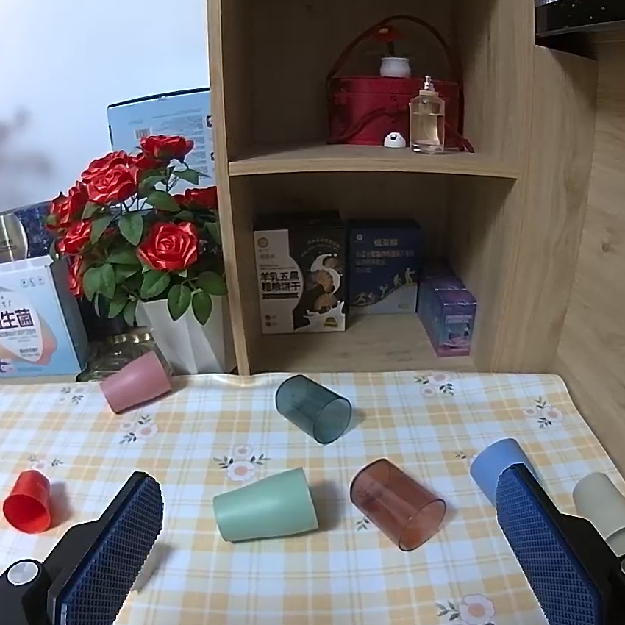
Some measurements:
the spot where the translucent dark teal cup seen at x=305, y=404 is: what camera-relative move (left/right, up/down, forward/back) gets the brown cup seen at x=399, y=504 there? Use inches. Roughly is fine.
left by 4, up by 3 and forward by 7
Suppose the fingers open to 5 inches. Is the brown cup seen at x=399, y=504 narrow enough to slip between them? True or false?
true
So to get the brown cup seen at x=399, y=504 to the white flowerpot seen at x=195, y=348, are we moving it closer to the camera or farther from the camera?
farther
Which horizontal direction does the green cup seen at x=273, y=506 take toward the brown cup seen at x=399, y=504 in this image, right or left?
right
